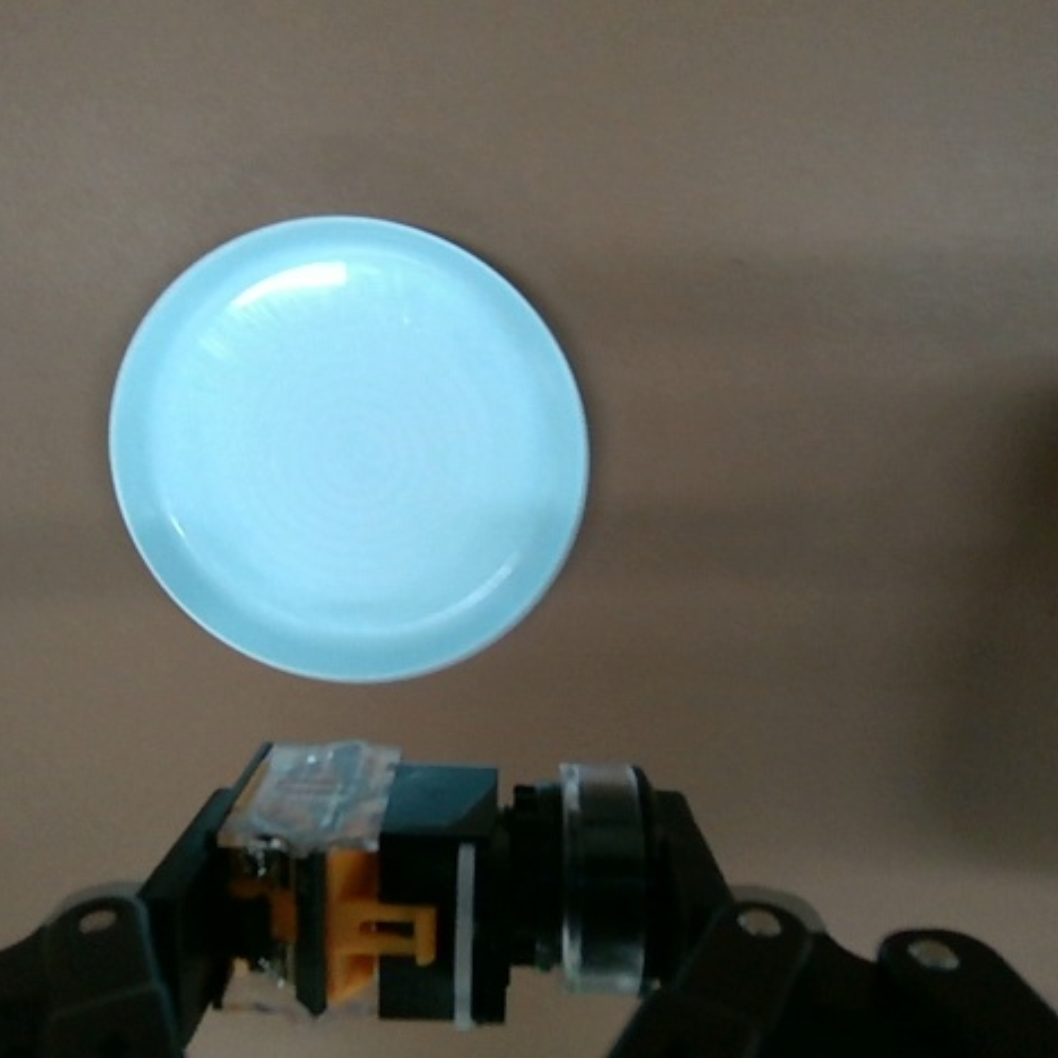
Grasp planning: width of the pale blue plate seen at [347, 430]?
185 millimeters.
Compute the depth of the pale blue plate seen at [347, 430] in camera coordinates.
351 millimeters.
